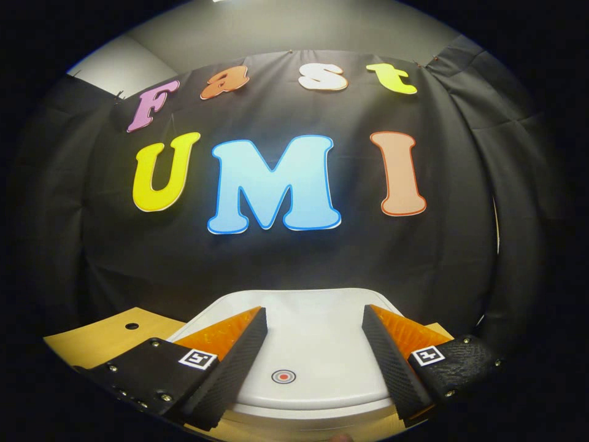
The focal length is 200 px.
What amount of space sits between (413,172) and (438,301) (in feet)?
1.604

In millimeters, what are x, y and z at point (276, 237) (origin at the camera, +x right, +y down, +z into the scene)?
(-47, 49, 493)

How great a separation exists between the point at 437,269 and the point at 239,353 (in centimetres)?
62.0

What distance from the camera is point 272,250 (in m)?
0.492

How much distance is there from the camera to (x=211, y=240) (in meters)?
0.502

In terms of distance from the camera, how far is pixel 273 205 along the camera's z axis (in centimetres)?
49.3

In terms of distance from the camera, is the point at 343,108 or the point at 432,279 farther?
the point at 343,108

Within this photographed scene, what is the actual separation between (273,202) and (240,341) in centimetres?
41.9

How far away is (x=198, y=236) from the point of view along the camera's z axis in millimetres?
506

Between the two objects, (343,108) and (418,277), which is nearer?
(418,277)

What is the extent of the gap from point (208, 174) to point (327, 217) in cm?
37.3

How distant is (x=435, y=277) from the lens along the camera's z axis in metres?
0.469

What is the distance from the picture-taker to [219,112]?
1.797 feet

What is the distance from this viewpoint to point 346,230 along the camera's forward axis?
0.490 meters

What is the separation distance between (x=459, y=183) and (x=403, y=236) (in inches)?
12.70

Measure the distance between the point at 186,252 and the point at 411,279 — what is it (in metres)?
0.672

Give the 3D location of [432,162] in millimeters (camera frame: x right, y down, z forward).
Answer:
(446, -226, 495)

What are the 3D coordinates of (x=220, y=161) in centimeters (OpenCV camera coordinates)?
(-22.0, -19.5, 51.8)

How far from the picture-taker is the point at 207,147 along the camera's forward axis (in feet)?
1.744

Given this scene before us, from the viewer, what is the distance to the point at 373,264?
48.2 centimetres
